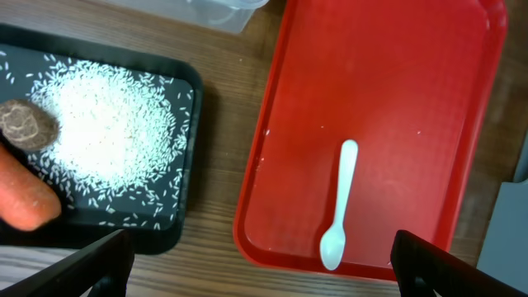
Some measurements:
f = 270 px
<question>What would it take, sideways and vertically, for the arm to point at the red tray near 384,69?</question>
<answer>Right: 6.0 inches; up: 0.5 inches.</answer>
